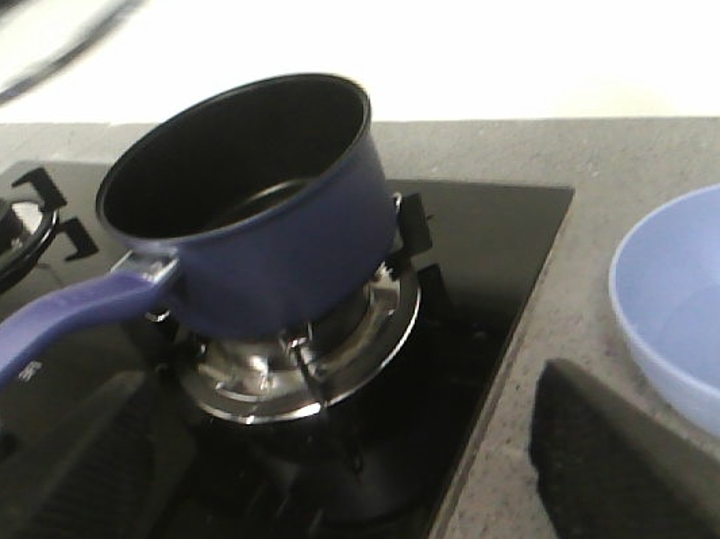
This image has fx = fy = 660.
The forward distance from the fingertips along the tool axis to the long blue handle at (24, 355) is 5.3 inches.
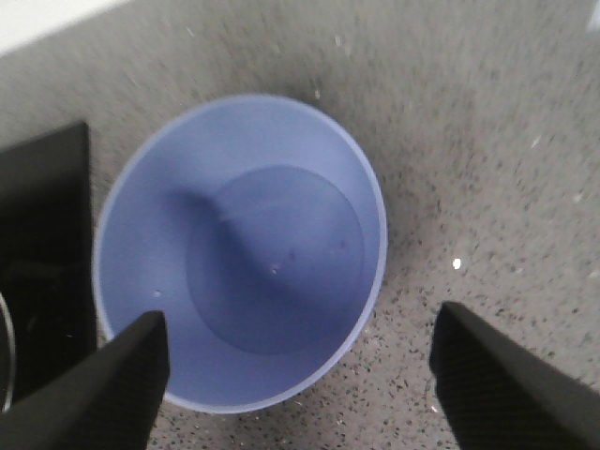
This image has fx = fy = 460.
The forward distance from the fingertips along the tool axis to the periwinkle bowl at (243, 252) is 6.4 inches.
